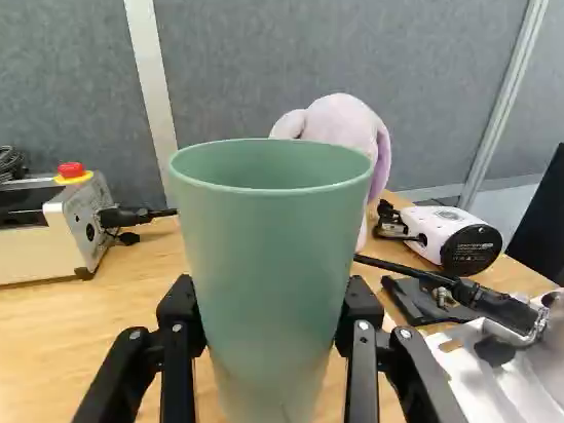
What depth does the camera see the table at (11, 358) at? Report lengths in metres. Answer in JSON. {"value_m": 0.208}
checking depth order, pixel (179, 140) or pixel (414, 216) nearer the camera? Answer in JSON. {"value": "pixel (414, 216)"}
checking depth order, pixel (365, 68) or pixel (110, 287) nearer the camera? Answer in JSON. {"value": "pixel (110, 287)"}
How far does pixel (134, 214) lie from the point of view of this shot? Report lengths in metres. Answer in JSON. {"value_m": 0.350}
Tell me how far it is between the table at (11, 358) and pixel (414, 216). Report lengths in metres. Answer in JSON. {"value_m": 0.496}
